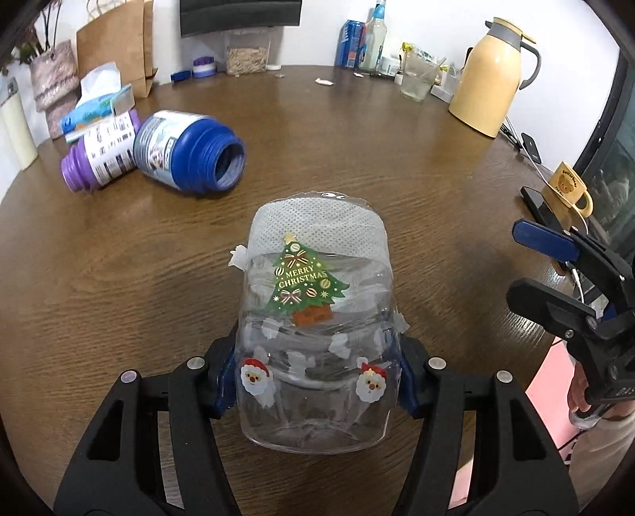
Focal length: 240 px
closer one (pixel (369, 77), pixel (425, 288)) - pixel (425, 288)
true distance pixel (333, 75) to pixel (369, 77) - 12.2 centimetres
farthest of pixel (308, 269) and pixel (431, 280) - pixel (431, 280)
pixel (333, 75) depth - 48.7 centimetres
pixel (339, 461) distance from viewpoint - 9.2 centimetres
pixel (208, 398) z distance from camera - 6.2 centimetres
